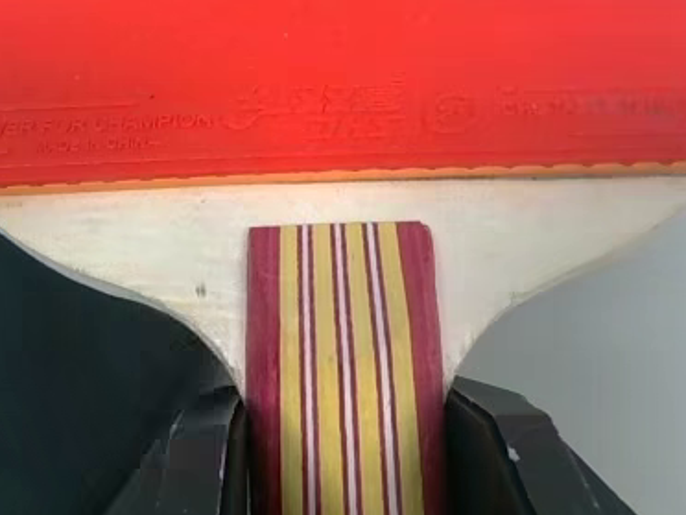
**Question:** Give me the range from the camera to the spot at (644, 192). Tell me briefly.
**Answer:** Measured from the camera, the spot at (644, 192) is 4.4 in away.

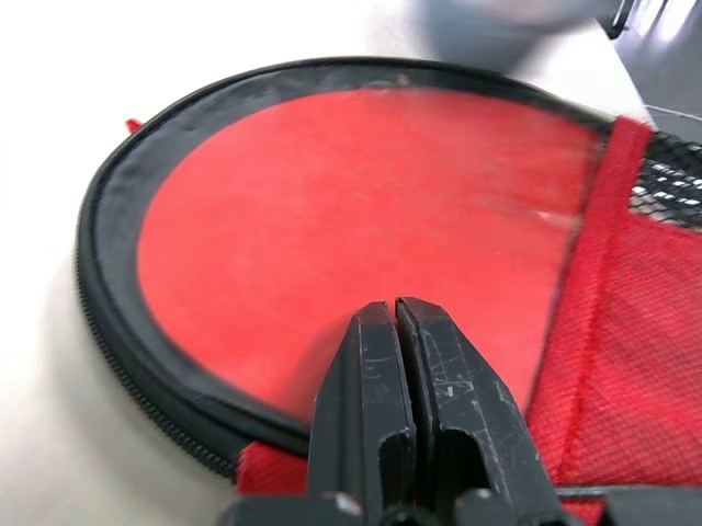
**Question:** Give me the range from the camera to the spot at (144, 493). Tell me briefly.
**Answer:** Measured from the camera, the spot at (144, 493) is 3.9 in away.

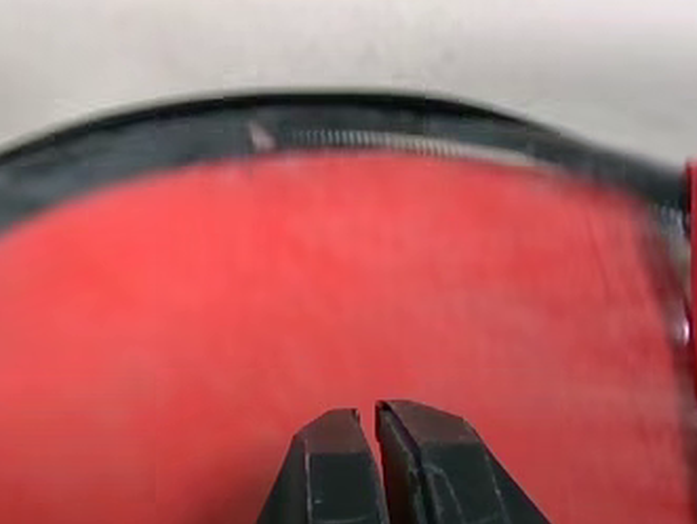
**Question:** Give me the range from the camera to the spot at (201, 68). Tell me briefly.
**Answer:** Measured from the camera, the spot at (201, 68) is 8.9 in away.

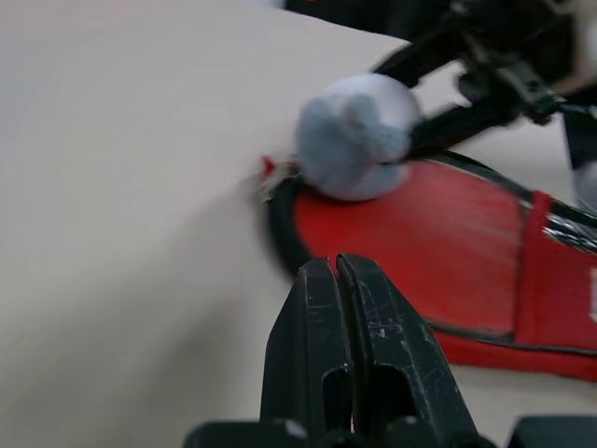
**Question:** Give me the range from the camera to the spot at (543, 372). Tell me briefly.
**Answer:** Measured from the camera, the spot at (543, 372) is 6.9 in away.

